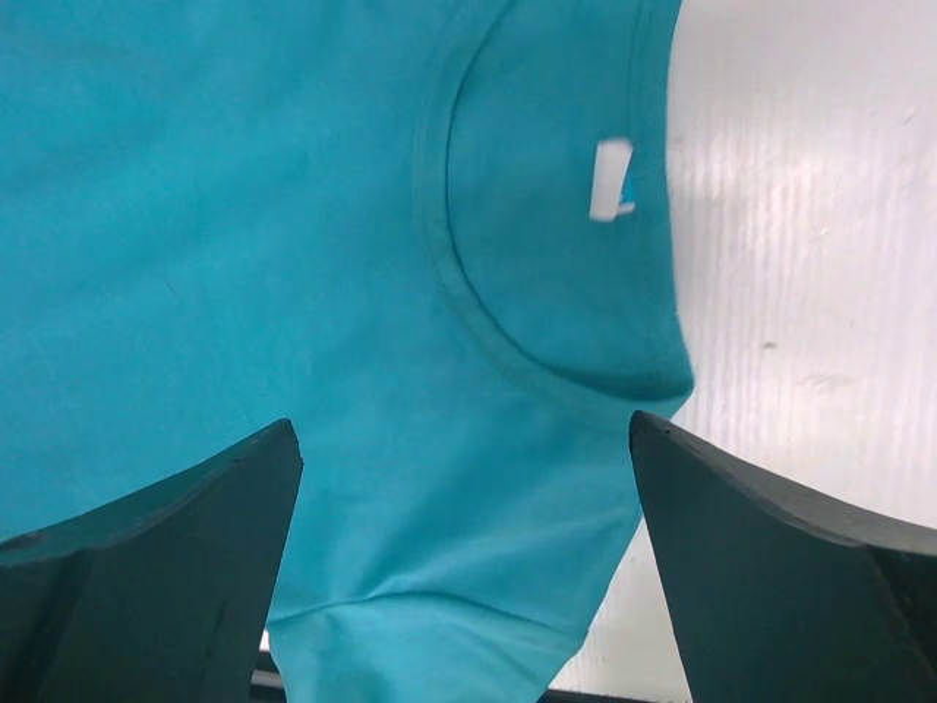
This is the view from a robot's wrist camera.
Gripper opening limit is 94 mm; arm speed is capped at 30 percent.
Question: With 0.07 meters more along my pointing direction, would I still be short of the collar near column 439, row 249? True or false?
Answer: true

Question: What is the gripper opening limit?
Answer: 94 mm

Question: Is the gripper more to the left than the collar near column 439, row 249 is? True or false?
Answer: false

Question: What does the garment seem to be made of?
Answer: Soft knit fabric

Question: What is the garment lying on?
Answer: It is lying on a white, slightly marked surface.

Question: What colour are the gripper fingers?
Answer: The gripper fingers are dark grey.

